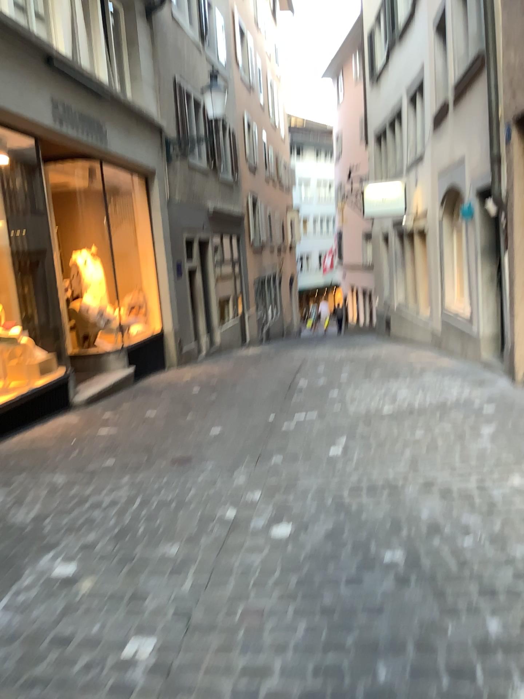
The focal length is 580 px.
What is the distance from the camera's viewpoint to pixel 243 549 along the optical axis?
2994 millimetres

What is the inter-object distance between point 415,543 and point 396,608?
0.60 m

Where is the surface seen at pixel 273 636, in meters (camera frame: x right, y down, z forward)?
(0.05, 1.12, 2.22)

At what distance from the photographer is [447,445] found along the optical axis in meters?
4.48

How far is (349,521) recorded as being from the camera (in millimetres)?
3223

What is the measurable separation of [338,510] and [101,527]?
4.49ft

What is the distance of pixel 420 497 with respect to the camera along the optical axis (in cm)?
349

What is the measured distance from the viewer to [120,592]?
2.59m

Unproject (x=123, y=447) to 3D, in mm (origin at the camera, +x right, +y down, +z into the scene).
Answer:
(-1135, 871, 4785)

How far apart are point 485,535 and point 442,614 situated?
77cm

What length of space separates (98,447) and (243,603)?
2.67m

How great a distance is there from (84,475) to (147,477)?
476 mm

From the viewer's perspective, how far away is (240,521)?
3.34 m

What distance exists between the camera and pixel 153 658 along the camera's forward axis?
2.13 metres

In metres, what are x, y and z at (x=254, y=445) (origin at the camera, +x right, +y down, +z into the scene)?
(-0.06, 0.85, 4.81)

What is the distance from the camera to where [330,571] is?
2.69 metres

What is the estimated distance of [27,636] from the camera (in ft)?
7.48
